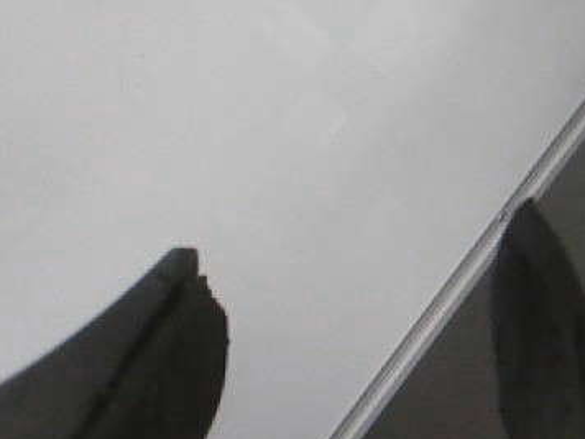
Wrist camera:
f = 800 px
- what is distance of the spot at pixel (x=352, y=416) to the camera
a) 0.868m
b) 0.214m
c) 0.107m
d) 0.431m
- d
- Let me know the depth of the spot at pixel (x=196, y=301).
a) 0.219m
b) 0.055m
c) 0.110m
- c
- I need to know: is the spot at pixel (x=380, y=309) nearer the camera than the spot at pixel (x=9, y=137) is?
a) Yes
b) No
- b
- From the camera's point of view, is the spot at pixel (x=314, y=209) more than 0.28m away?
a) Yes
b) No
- a
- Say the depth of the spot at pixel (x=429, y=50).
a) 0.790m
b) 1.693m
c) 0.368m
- c
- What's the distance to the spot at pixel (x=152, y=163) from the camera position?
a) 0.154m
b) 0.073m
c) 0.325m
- c
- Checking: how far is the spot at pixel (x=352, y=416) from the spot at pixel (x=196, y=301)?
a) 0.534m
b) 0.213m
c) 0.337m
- c
